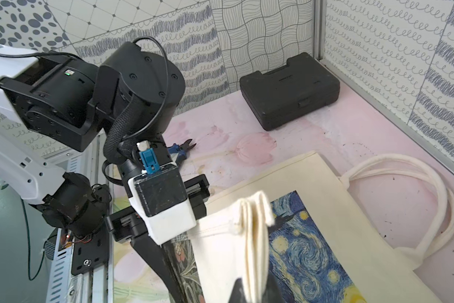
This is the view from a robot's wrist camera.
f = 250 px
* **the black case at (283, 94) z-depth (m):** 0.66
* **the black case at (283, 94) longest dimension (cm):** 23
